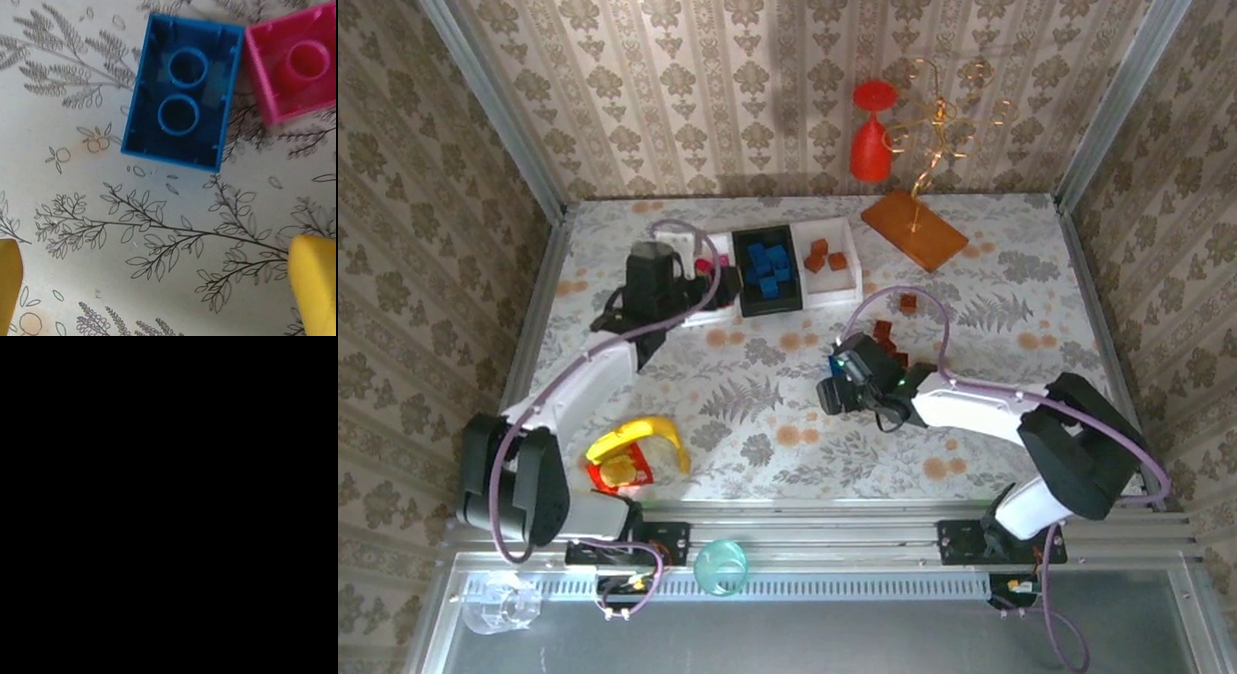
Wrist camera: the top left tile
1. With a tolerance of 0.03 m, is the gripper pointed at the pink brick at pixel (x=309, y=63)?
no
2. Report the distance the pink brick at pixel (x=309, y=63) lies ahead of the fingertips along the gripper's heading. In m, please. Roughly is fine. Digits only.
0.04
